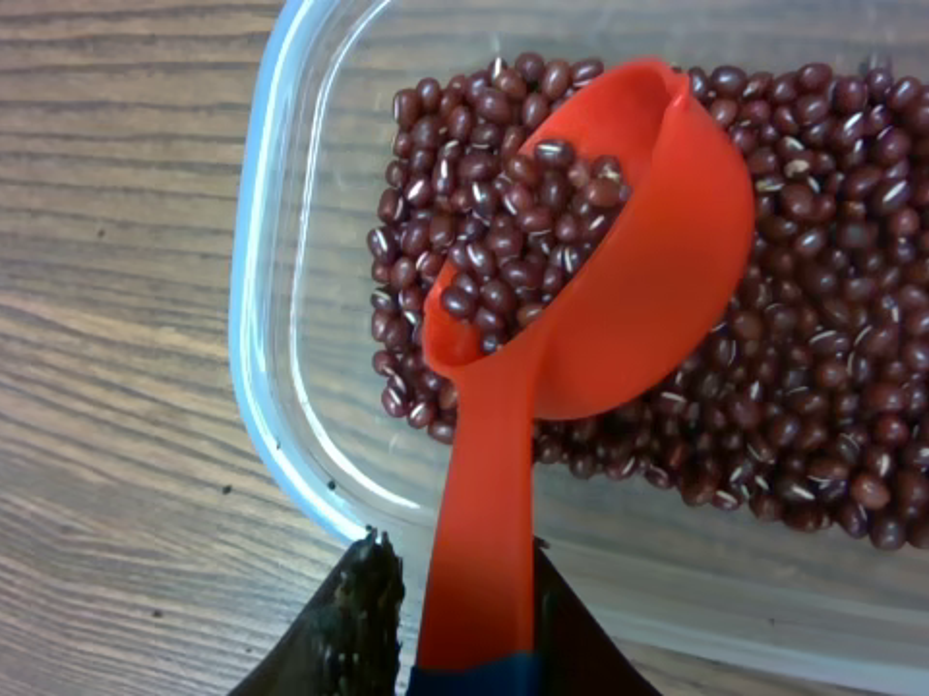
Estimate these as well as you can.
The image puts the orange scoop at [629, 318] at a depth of 11.4 cm.
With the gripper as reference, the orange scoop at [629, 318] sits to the right.
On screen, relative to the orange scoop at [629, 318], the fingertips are lower.
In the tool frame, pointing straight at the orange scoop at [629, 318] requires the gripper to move up.
